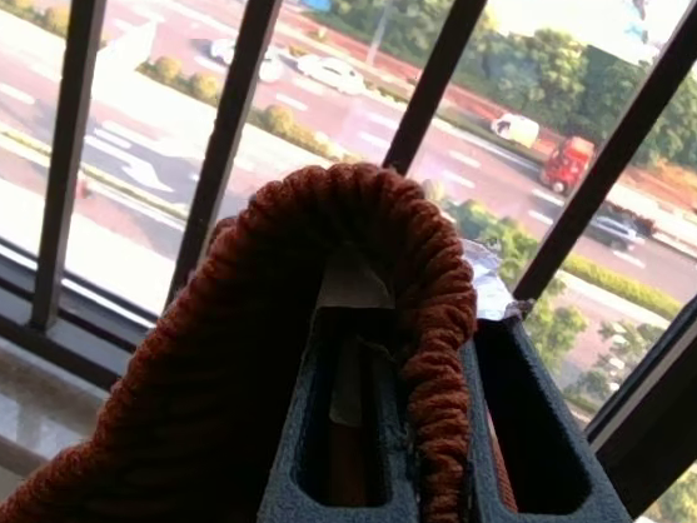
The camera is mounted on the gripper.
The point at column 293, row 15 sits 61cm from the camera.
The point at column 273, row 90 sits 66cm from the camera.
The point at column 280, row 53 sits 63cm from the camera.
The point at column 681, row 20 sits 53cm from the camera.
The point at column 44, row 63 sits 71cm from the camera.
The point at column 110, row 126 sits 73cm from the camera.
